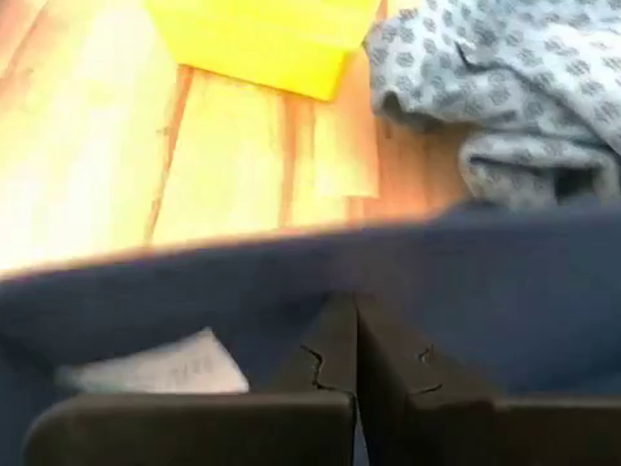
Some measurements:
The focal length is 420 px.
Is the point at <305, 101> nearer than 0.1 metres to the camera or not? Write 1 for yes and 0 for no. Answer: 0
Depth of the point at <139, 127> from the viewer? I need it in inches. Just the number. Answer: 11
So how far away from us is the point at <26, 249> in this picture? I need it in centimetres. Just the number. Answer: 24
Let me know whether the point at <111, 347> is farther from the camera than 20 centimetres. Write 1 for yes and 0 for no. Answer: 0
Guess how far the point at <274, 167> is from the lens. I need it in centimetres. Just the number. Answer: 27
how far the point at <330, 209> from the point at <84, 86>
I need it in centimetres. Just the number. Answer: 20
